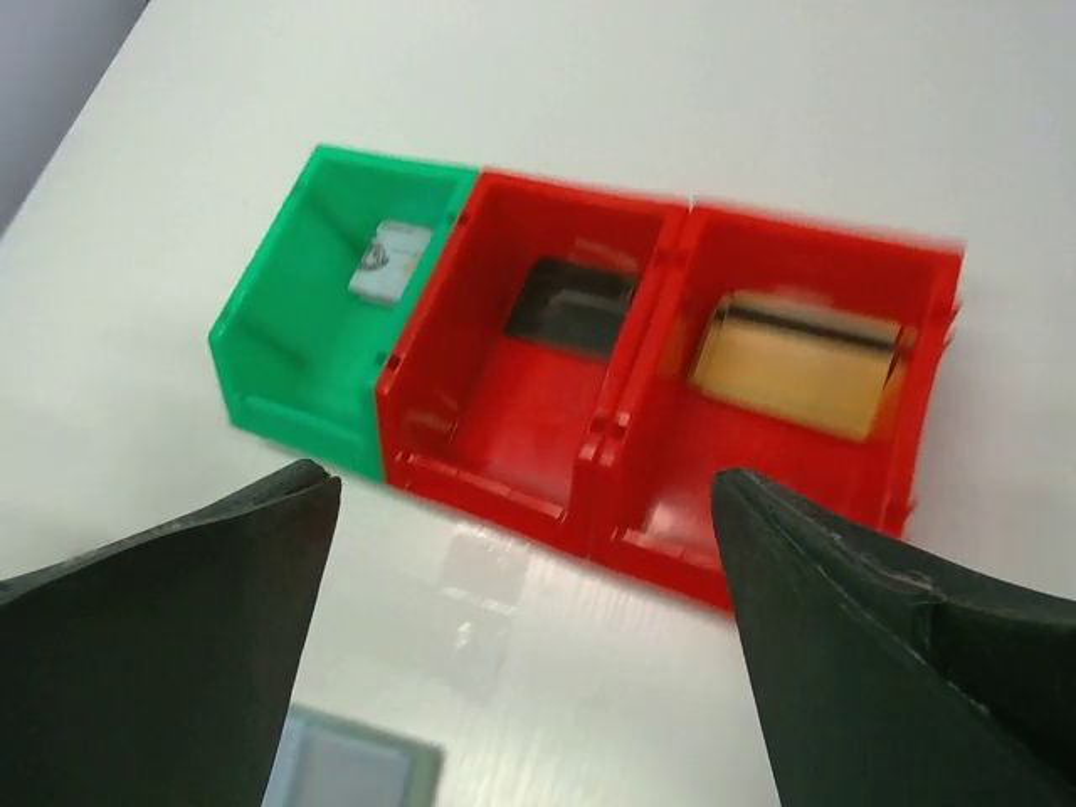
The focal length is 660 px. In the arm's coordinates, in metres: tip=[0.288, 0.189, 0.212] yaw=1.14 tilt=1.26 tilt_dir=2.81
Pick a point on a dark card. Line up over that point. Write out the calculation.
Dark card: pixel (572, 303)
Where the gripper would land: (643, 571)
Error right in the picture ≈ -0.039 m
Error up in the picture ≈ 0.163 m
Picture right, in the arm's axes = (cos(yaw), sin(yaw)) = (cos(1.14), sin(1.14)) = (0.418, 0.909)
Picture up, in the arm's axes = (-sin(yaw), cos(yaw)) = (-0.909, 0.418)
Move = error right × picture right + error up × picture up = -0.039 × (0.418, 0.909) + 0.163 × (-0.909, 0.418) = (-0.164, 0.033) m
Target = tip + move = (0.288, 0.189) + (-0.164, 0.033) = (0.124, 0.222) m
Distance to move = √((-0.164)² + 0.033²) = 0.167 m
Already lined up (within 0.02 m)? 0.167 ≥ 0.02, so no
